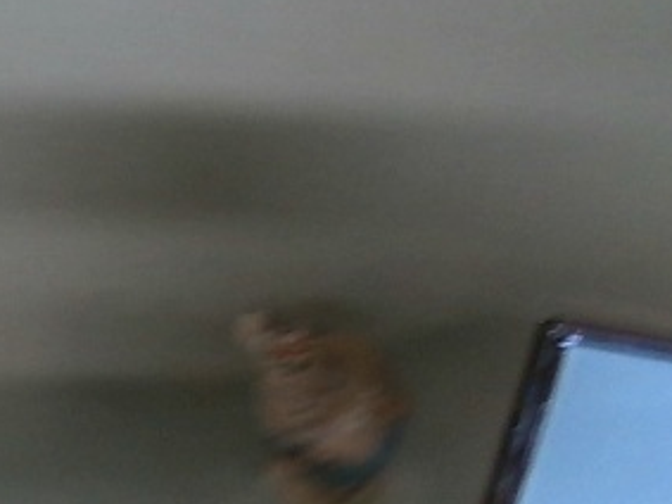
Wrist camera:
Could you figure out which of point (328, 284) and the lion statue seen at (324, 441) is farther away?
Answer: point (328, 284)
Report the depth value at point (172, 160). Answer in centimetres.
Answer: 25.1 cm
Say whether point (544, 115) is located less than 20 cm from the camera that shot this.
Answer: no
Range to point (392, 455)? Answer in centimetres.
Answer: 29.3 cm
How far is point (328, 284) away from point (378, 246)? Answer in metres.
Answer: 0.018 m
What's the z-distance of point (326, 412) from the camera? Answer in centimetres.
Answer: 21.8 cm
